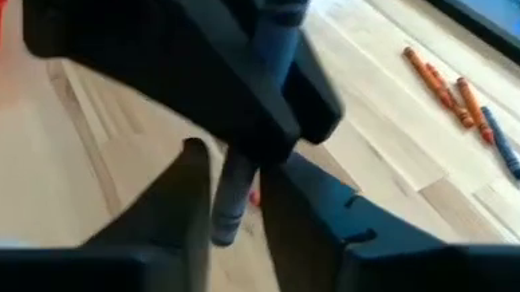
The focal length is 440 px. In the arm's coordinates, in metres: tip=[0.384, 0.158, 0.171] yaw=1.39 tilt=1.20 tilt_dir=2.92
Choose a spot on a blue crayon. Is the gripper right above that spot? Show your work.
Blue crayon: pixel (501, 142)
Where the gripper would land: (240, 156)
Gap right in the picture ≈ 0.296 m
Gap up in the picture ≈ 0.193 m
Picture right, in the arm's axes = (cos(yaw), sin(yaw)) = (cos(1.39), sin(1.39)) = (0.180, 0.984)
Picture up, in the arm's axes = (-sin(yaw), cos(yaw)) = (-0.984, 0.180)
Move = gap right · picture right + gap up · picture up = 0.296 · (0.180, 0.984) + 0.193 · (-0.984, 0.180) = (-0.137, 0.326) m
Goal = tip + move = (0.384, 0.158) + (-0.137, 0.326) = (0.247, 0.484) m
Length of the move = √((-0.137)² + 0.326²) = 0.354 m
Lined up (within 0.02 m)? 0.354 ≥ 0.02, so no
